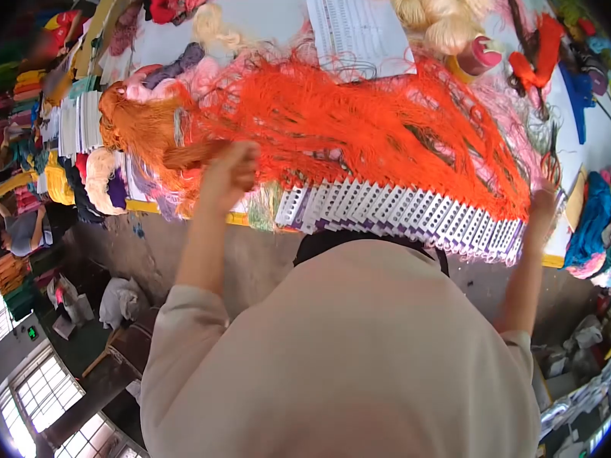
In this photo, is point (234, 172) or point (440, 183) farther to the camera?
point (440, 183)

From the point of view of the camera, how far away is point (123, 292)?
189.8 cm

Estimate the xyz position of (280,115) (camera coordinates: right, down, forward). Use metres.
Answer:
(-0.060, -0.275, 0.522)

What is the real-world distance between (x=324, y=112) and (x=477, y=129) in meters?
0.368

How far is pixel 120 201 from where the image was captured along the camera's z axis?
825 millimetres

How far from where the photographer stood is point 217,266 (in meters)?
0.393

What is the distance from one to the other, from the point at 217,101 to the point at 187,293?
0.480 m

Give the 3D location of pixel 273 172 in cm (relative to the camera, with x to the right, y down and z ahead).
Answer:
(-7.9, -14.1, 57.2)

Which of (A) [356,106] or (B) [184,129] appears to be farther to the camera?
(B) [184,129]

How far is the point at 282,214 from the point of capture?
58.5 centimetres

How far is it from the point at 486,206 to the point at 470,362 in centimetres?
46.3

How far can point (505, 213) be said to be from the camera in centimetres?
44.6

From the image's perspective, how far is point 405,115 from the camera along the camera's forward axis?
0.445 meters

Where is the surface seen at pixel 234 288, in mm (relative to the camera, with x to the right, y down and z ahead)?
(-542, 454, 1697)

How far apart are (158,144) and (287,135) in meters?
0.361

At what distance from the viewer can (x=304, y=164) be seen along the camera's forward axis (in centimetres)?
53.6

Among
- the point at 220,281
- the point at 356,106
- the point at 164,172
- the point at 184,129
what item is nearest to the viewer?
the point at 220,281

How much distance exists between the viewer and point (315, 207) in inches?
21.63

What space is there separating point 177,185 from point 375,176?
1.901ft

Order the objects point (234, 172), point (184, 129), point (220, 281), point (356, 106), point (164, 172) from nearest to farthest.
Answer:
point (234, 172) < point (220, 281) < point (356, 106) < point (184, 129) < point (164, 172)

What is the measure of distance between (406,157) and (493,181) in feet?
0.799

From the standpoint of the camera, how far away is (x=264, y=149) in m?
0.566

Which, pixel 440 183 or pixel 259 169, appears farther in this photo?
pixel 259 169
